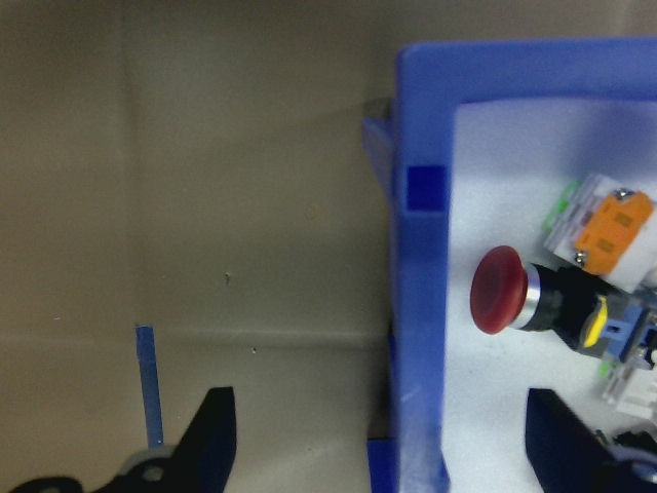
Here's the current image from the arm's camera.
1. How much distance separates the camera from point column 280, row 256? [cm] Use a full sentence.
The camera is separated from point column 280, row 256 by 25.0 centimetres.
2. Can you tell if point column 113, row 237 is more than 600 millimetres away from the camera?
Nope
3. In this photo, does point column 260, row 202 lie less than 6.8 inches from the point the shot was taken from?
Nope
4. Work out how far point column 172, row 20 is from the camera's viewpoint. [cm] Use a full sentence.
From the viewpoint of this photo, point column 172, row 20 is 21.9 centimetres away.
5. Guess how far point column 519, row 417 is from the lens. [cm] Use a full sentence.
The distance between the lens and point column 519, row 417 is 25.1 centimetres.
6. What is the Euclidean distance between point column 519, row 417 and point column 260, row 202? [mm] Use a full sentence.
The Euclidean distance from point column 519, row 417 to point column 260, row 202 measures 177 millimetres.
